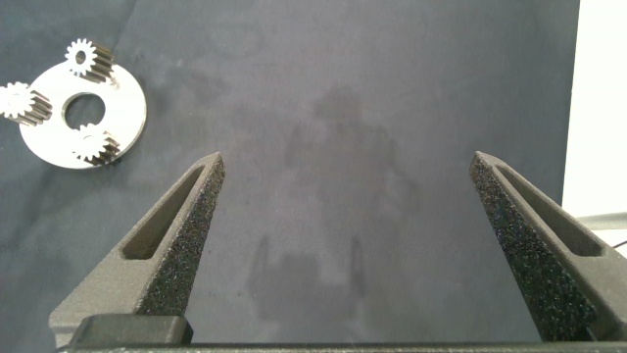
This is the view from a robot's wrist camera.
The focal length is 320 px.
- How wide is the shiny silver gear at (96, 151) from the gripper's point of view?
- 0.045 m
